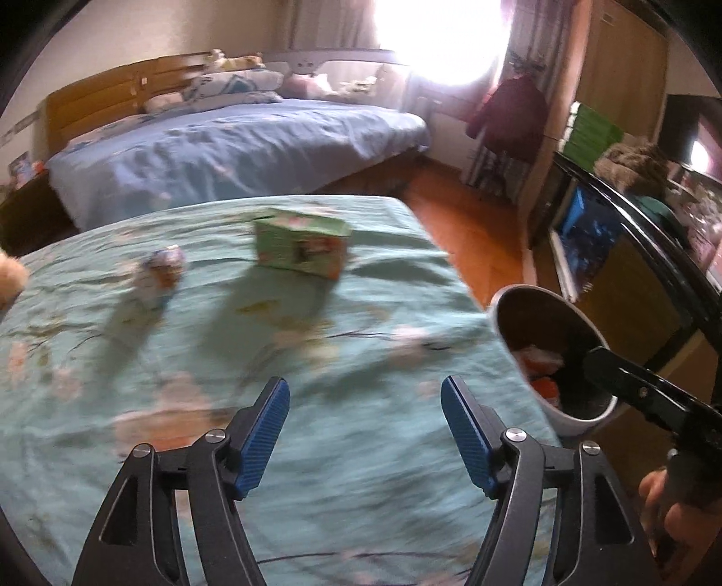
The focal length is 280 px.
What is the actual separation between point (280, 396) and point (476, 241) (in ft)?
4.96

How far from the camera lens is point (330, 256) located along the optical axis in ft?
0.75

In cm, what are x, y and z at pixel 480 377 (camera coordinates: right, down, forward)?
(8.8, 5.2, 19.6)

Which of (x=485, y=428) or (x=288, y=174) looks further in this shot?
(x=288, y=174)

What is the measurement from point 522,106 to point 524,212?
0.81 m

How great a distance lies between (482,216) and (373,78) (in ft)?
4.09

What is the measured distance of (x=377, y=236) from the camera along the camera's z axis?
0.30 meters

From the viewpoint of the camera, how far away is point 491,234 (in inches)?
59.59

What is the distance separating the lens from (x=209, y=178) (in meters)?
0.42

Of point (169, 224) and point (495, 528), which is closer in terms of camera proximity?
point (495, 528)

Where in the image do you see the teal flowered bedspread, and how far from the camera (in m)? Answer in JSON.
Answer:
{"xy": [226, 383], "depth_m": 0.161}

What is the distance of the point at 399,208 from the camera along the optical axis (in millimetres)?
369

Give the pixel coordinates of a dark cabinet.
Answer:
[632,252]

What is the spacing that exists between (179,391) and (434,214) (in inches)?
63.57

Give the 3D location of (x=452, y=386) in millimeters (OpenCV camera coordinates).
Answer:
(34, 31, 104)

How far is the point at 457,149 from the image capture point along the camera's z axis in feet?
7.01

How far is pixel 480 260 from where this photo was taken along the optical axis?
1.28 meters

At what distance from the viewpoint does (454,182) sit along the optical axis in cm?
210.9

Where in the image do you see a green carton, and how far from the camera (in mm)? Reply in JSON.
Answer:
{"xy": [301, 247], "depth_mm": 228}

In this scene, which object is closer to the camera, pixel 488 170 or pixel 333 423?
pixel 333 423

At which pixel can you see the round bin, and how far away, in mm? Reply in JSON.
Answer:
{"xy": [553, 356], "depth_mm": 341}

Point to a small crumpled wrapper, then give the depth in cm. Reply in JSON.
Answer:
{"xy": [160, 266], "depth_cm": 17.0}
